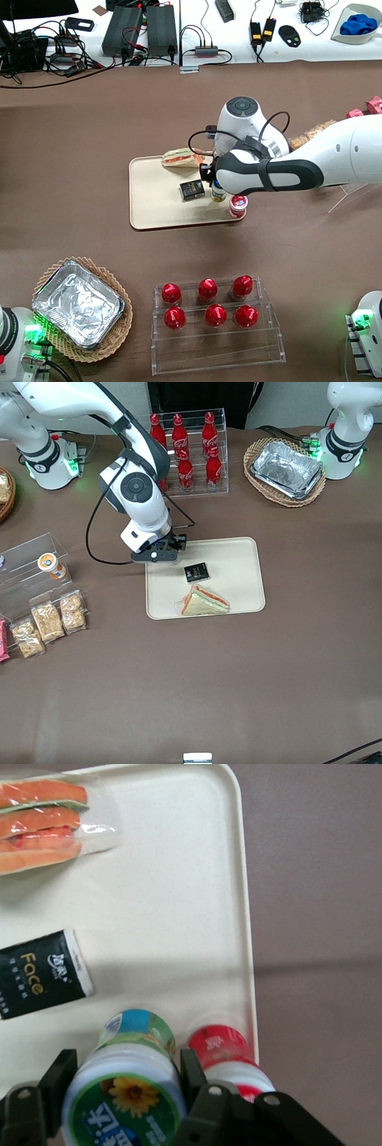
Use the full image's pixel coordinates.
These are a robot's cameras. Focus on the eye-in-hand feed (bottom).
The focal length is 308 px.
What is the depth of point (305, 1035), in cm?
25.5
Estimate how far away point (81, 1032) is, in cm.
26.7
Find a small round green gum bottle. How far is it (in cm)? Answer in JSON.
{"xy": [123, 1090], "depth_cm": 12.3}
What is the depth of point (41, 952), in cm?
23.2
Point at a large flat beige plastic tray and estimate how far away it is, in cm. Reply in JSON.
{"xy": [162, 906], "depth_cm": 24.5}
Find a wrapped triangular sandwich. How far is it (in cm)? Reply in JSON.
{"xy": [12, 824], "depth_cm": 17.1}
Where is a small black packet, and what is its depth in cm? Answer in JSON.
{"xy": [34, 974], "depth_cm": 23.4}
